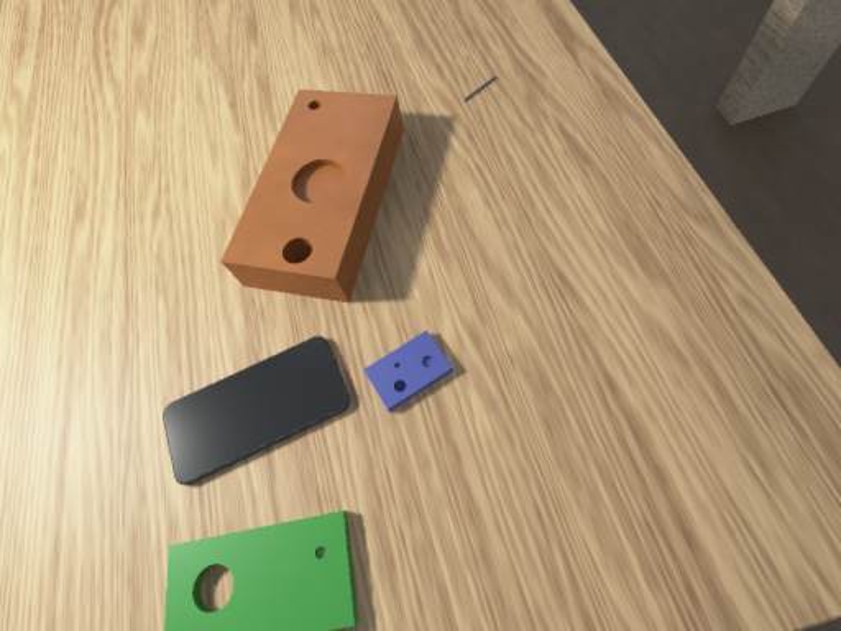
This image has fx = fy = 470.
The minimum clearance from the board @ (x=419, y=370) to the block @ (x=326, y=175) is 0.067 metres.
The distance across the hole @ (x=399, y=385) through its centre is 0.010 metres.
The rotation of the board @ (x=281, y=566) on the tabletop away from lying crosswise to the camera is 10°.
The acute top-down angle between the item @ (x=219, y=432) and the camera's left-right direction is 25°.
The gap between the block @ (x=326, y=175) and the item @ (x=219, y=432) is 0.039 metres.
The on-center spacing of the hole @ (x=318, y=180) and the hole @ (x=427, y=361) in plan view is 0.196 metres.
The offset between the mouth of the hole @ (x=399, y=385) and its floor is 0.008 metres.
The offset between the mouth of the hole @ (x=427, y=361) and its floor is 0.004 metres.
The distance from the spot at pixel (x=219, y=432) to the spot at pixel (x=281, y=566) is 0.118 metres.
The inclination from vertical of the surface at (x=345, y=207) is 90°.
